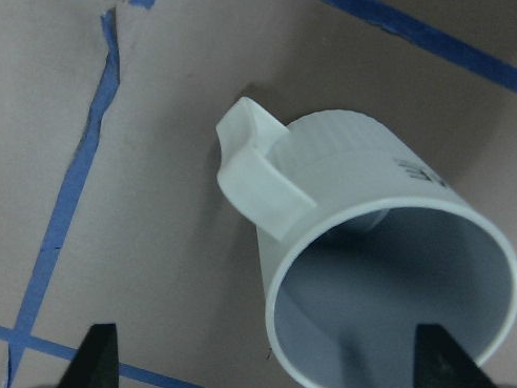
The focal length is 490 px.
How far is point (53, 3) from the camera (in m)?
0.21
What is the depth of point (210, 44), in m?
0.22
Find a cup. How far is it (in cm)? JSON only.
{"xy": [374, 250], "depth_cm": 24.3}
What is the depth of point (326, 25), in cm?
21.5
